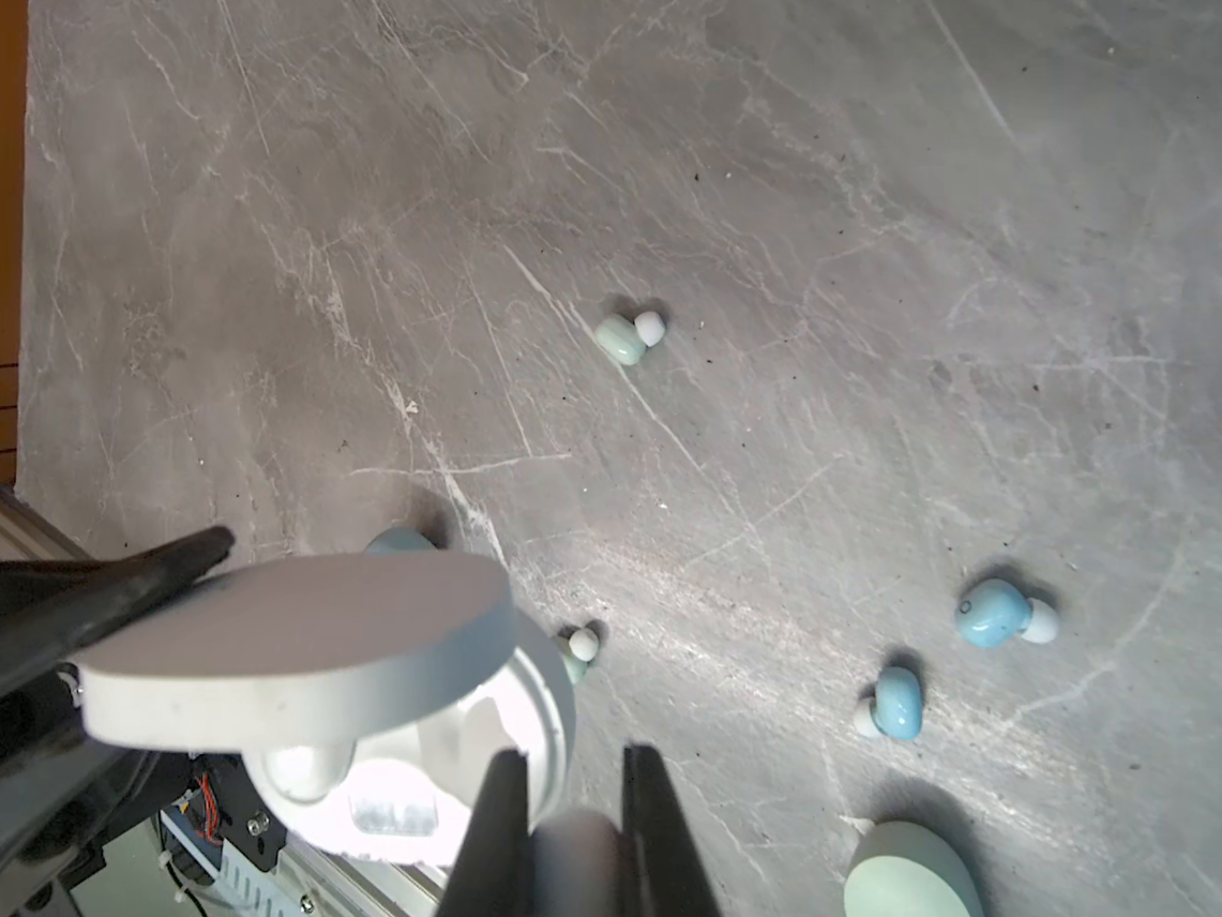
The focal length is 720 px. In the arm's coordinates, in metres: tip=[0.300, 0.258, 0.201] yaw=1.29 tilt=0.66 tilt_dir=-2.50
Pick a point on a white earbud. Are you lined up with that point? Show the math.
White earbud: at (575, 873)
Where the gripper would land if lowered straight down: (848, 483)
Offset right in the picture: about 0.007 m (measured in the arm's xy plane; from this camera angle, the point appears left of the landing spot)
Offset up in the picture: about -0.002 m
Picture right, in the arm's axes = (cos(yaw), sin(yaw)) = (cos(1.29), sin(1.29)) = (0.277, 0.961)
Picture up, in the arm's axes = (-sin(yaw), cos(yaw)) = (-0.961, 0.277)
Move = offset right * picture right + offset up * picture up = 0.007 * (0.277, 0.961) + (-0.002) * (-0.961, 0.277) = (0.004, 0.006) m
Goal = tip + move = (0.300, 0.258) + (0.004, 0.006) = (0.304, 0.264) m
Length of the move = sqrt(0.004^2 + 0.006^2) = 0.007 m
Lined up (within 0.02 m)? 0.007 < 0.02, so yes
